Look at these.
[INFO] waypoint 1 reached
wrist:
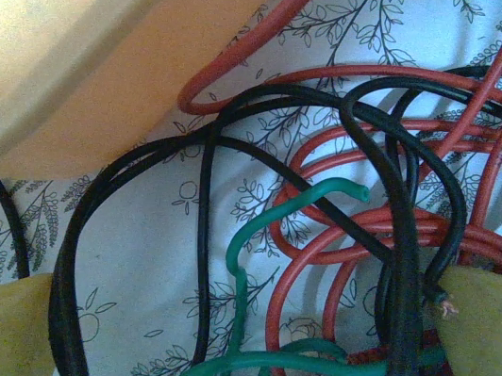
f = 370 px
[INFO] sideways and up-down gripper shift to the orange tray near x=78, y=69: left: 26 mm, then up: 60 mm
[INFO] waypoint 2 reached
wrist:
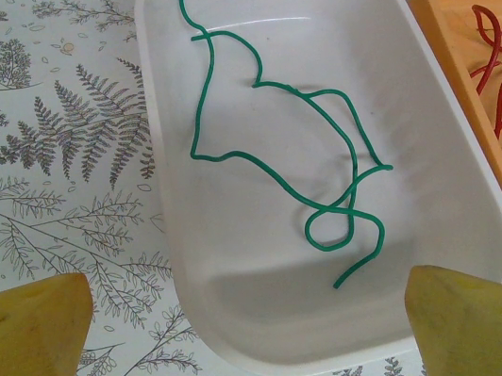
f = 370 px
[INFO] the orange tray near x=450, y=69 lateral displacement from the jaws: right: 120 mm
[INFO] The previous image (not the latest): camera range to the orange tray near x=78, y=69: 54 mm
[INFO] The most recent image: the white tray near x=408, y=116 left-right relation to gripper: right
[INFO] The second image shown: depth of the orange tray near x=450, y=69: 212 mm
